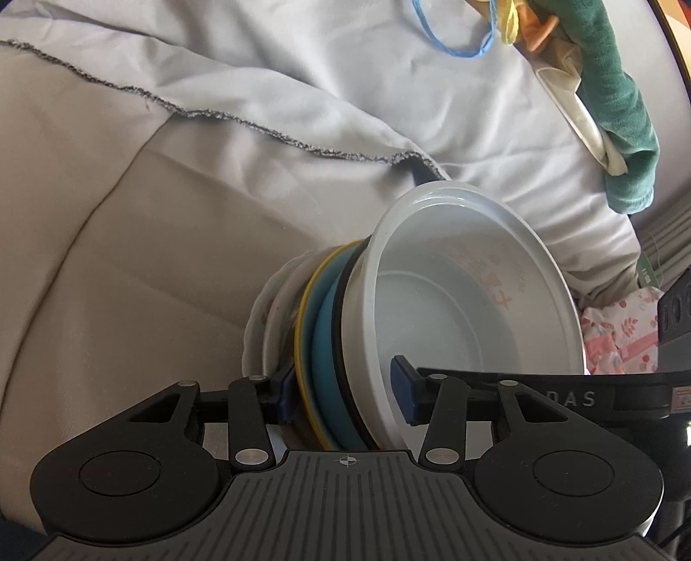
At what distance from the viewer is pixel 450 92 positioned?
0.407 meters

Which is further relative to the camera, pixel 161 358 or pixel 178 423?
pixel 161 358

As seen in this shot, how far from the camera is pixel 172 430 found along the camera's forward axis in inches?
2.48

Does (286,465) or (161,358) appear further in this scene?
(161,358)

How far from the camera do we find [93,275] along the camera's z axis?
174 mm

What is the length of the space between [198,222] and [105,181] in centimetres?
10.2

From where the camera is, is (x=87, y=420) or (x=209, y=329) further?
(x=209, y=329)

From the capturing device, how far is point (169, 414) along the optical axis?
76 mm

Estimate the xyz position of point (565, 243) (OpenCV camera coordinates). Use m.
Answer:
(0.517, -0.097, 0.639)

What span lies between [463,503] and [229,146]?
0.329 meters

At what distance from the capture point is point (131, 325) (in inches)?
6.81

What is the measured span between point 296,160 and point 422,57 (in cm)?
25.2

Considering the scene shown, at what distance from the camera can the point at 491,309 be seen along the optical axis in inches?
6.82

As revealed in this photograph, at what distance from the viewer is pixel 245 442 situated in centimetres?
6.5

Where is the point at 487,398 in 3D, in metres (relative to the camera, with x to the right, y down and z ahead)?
(0.042, 0.034, 0.087)

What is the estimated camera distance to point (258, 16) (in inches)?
11.44

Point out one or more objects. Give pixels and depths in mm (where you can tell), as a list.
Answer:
- white bowl (471,302): 178 mm
- white scalloped plate (259,328)
- blue ring (454,43)
- green cloth (622,112)
- dark stitched hem (281,138): 333 mm

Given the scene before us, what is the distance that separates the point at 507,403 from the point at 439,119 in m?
0.476
